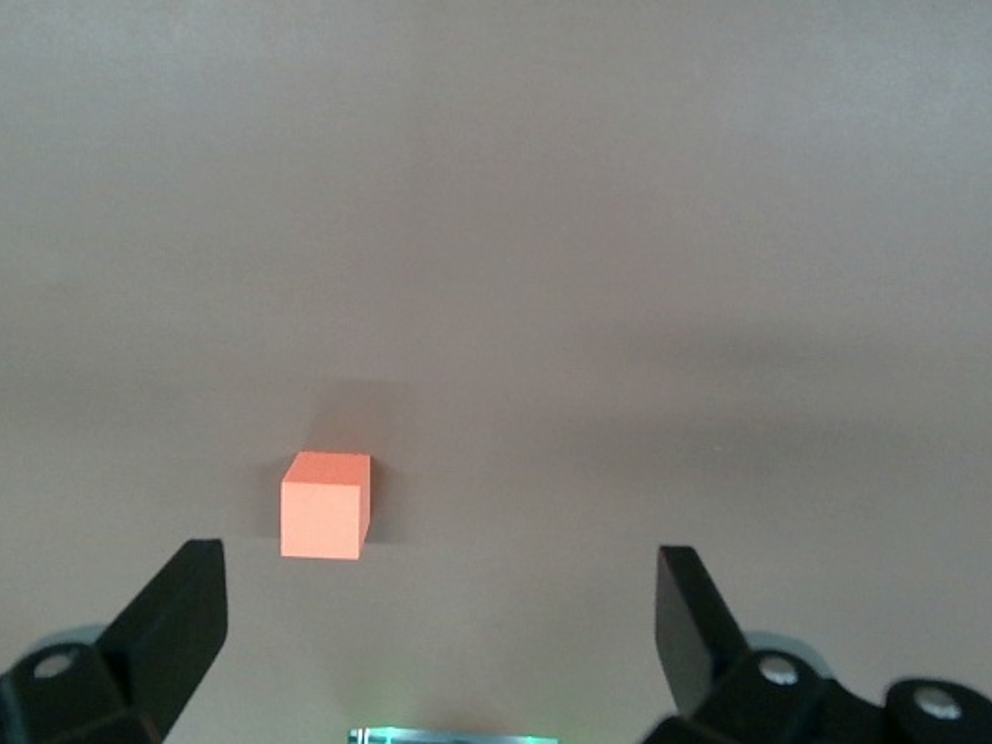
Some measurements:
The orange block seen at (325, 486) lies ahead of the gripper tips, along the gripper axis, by 38 centimetres.
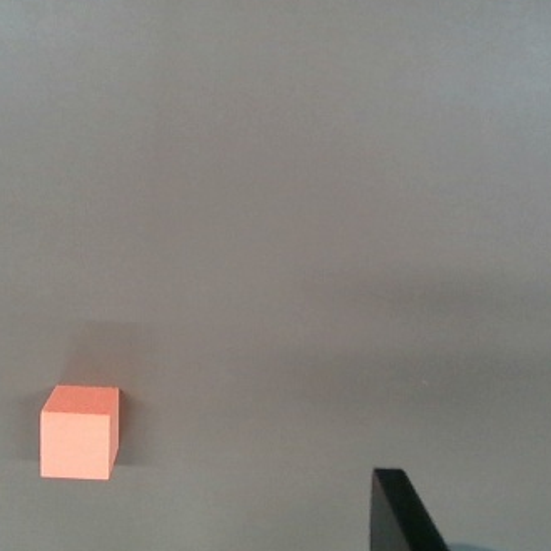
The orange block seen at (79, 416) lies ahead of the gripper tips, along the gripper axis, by 38 centimetres.
